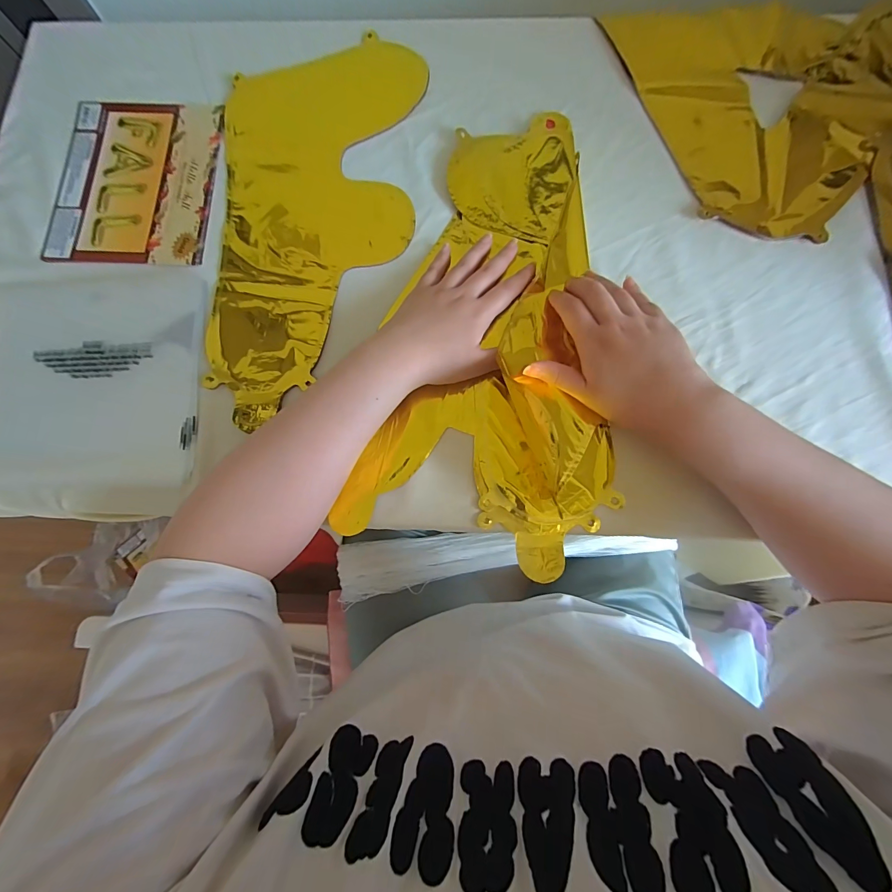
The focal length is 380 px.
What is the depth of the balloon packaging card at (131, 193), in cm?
40.1
